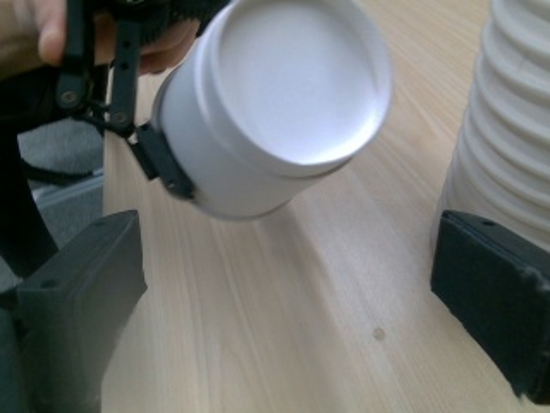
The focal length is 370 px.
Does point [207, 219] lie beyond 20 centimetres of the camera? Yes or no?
Yes.
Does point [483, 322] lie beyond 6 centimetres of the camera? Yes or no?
Yes.
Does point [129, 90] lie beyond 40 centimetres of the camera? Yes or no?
No.
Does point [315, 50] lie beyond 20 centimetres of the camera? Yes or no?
No.
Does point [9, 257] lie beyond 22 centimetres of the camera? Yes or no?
Yes.
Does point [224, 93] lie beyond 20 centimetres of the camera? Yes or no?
No.
